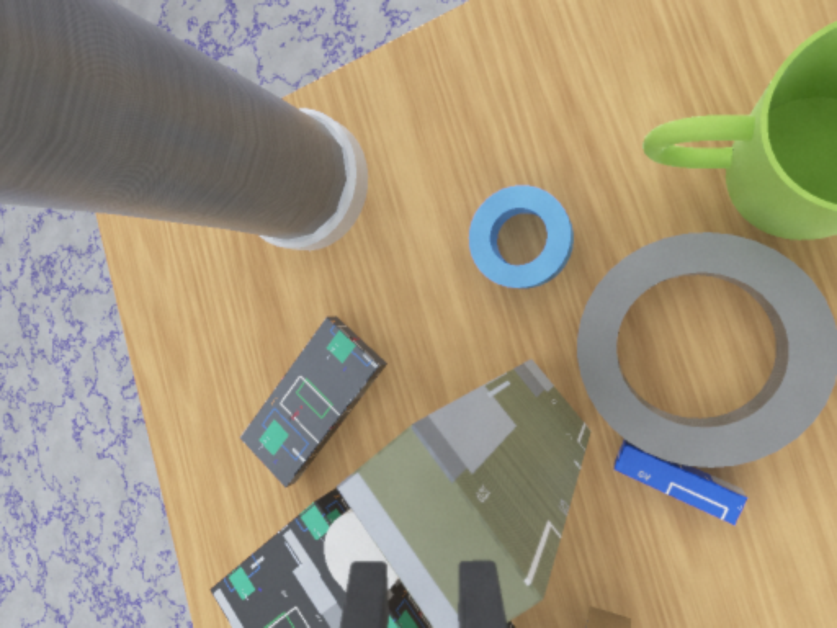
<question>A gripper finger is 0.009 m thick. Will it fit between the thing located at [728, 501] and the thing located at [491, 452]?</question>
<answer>Yes.</answer>
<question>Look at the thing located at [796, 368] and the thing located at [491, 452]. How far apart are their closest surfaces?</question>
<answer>About 0.013 m.</answer>
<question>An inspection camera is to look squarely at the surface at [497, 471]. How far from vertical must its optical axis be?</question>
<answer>About 90°.</answer>
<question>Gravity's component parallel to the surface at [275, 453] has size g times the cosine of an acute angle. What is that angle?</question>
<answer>About 90°.</answer>
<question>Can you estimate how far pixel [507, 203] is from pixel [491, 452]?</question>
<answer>About 0.174 m.</answer>
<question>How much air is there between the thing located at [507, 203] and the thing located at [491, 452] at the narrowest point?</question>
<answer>About 0.041 m.</answer>
